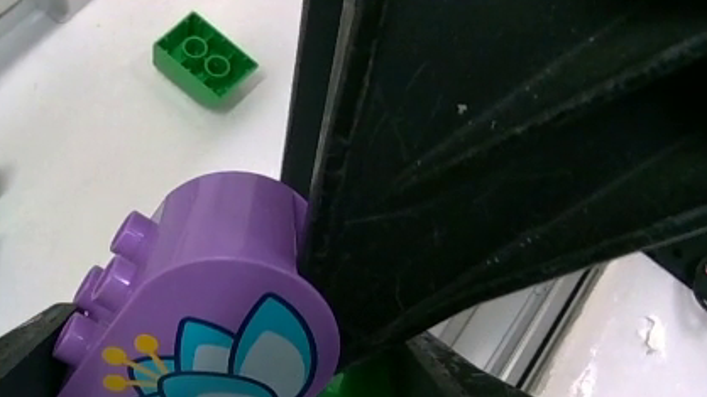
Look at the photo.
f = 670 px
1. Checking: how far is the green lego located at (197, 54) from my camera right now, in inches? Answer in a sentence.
Along the camera's viewing axis, the green lego located at (197, 54) is 14.2in out.
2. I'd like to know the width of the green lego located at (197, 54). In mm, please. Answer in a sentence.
To grasp the green lego located at (197, 54), the gripper must open about 48mm.
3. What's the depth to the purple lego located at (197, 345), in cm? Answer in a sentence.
The camera sees the purple lego located at (197, 345) at a depth of 11.1cm.
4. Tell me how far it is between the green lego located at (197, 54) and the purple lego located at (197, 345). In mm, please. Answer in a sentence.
The estimated distance from the purple lego located at (197, 345) to the green lego located at (197, 54) is 280mm.
